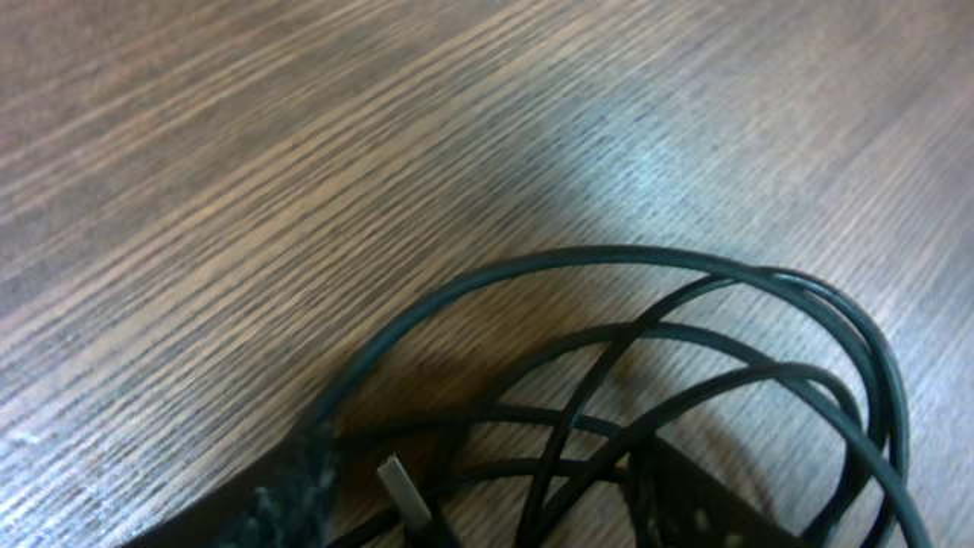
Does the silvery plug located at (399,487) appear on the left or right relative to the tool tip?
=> Left, that's it.
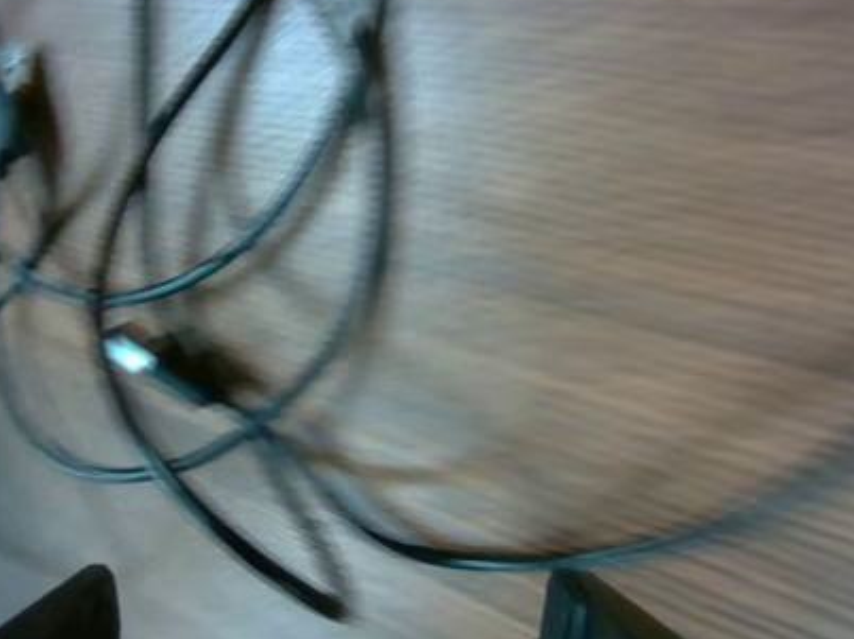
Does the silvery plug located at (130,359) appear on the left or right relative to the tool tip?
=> Left, that's it.
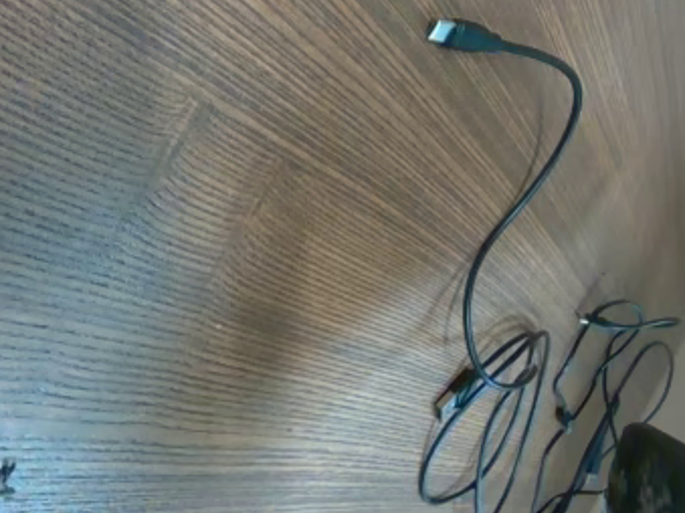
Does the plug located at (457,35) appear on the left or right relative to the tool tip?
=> Right, that's it.
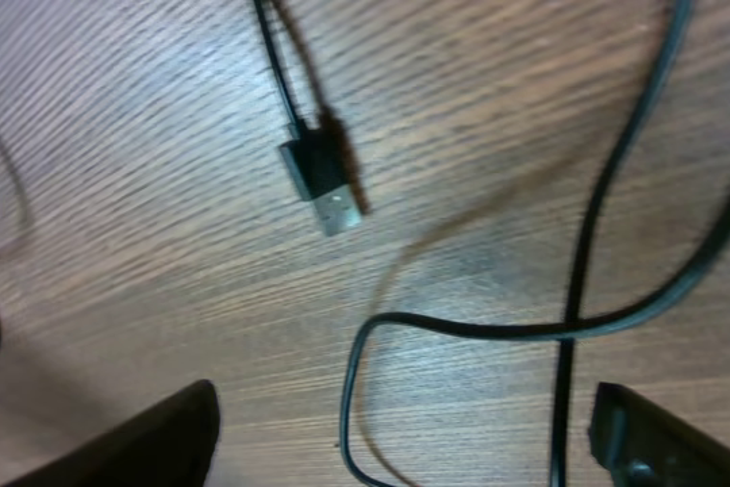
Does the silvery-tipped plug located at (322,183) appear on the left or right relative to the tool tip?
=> Left, that's it.
